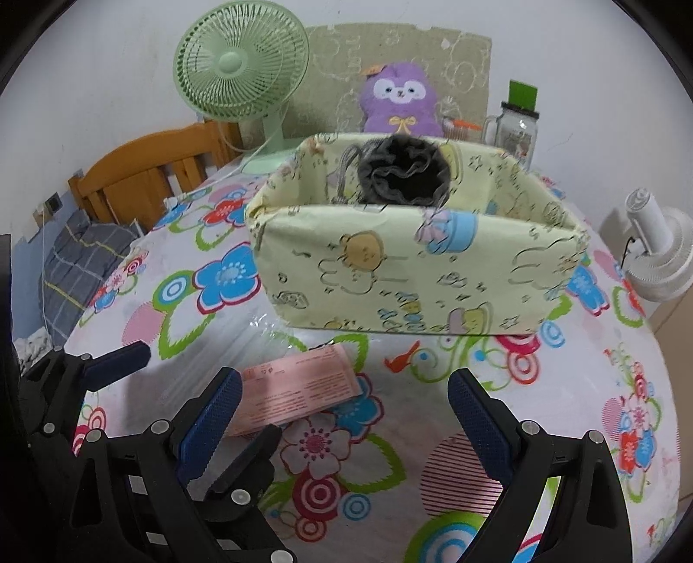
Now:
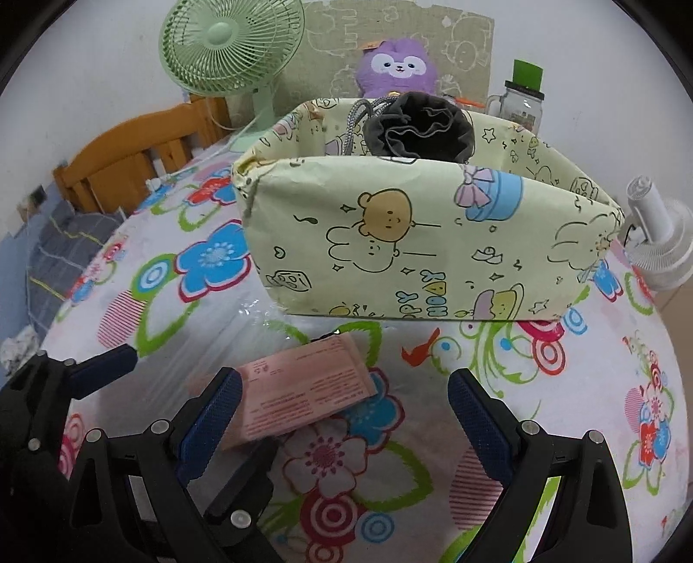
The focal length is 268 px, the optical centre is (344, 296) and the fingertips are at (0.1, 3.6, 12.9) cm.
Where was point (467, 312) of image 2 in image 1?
[442, 327]
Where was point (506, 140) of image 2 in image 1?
[492, 166]
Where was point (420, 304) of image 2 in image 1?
[400, 320]
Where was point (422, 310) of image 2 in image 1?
[402, 325]
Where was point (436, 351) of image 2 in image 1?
[414, 360]
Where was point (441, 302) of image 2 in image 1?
[417, 319]
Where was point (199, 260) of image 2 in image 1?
[215, 278]
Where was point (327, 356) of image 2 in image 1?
[321, 361]
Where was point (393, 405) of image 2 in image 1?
[374, 404]
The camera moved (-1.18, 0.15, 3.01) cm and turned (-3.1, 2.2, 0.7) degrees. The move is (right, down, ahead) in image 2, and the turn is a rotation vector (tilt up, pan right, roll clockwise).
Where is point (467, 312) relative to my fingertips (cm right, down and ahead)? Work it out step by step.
Same point in image 1: (442, 327)
Lens distortion: too large to triangulate
Depth by eye ≈ 14.1 cm
Right of the camera ≈ 7.0 cm
Down from the camera ≈ 0.9 cm
Offset = (right, down, depth) - fingertips = (7.0, 0.9, 14.1) - (0.1, 3.6, 12.9) = (6.9, -2.7, 1.2) cm
Between the fingers? no
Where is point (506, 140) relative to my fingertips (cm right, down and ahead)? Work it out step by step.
Same point in image 1: (492, 166)
Lens distortion: too large to triangulate
Depth by eye ≈ 17.9 cm
Right of the camera ≈ 14.7 cm
Down from the camera ≈ -14.2 cm
Offset = (right, down, depth) - fingertips = (14.7, -14.2, 17.9) - (0.1, 3.6, 12.9) = (14.6, -17.8, 5.0) cm
Between the fingers? no
